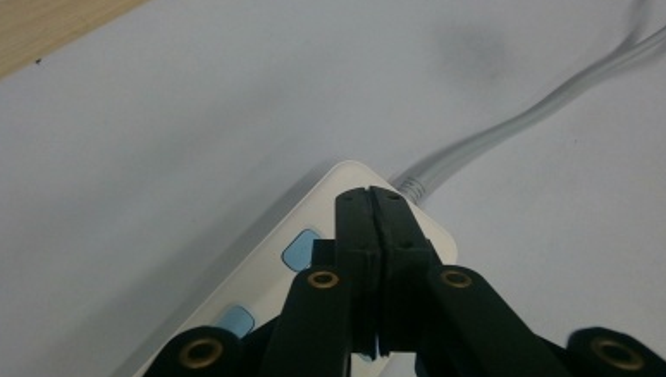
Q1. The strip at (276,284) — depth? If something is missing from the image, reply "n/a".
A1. roughly 0.152m

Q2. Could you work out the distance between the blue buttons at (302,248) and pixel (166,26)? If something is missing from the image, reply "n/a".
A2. roughly 0.166m

